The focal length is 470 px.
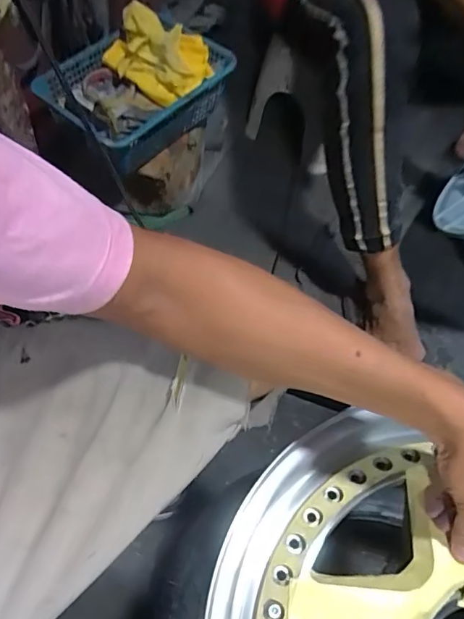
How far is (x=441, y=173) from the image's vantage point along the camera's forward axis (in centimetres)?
124.1

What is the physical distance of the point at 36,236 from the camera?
232 millimetres

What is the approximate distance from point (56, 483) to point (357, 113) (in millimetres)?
632

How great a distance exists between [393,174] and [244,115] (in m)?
0.395

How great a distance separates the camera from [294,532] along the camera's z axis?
1.299 ft

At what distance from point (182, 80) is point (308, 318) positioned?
70.1 centimetres

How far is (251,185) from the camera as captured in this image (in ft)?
4.267

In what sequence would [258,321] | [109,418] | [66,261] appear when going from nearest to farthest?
1. [66,261]
2. [258,321]
3. [109,418]

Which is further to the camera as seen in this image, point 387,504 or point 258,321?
point 387,504

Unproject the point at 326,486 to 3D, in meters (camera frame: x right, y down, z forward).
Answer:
(0.085, 0.164, 0.424)

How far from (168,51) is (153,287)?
0.720m

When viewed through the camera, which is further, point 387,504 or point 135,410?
point 387,504

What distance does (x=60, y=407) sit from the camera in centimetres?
36.7

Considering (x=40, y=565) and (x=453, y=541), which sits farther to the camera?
(x=453, y=541)

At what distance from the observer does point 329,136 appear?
1.122 metres

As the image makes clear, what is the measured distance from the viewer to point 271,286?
13.11 inches

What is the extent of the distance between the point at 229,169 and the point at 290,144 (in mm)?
181

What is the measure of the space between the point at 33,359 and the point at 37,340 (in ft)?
0.061

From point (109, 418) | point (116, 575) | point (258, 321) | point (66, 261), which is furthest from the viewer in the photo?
point (116, 575)

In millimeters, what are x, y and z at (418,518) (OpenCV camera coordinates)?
(157, 181, 403)

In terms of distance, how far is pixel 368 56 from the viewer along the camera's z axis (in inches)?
25.87

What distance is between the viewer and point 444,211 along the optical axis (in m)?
0.893

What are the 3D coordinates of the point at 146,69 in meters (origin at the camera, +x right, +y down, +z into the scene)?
(-0.162, -0.430, 0.907)
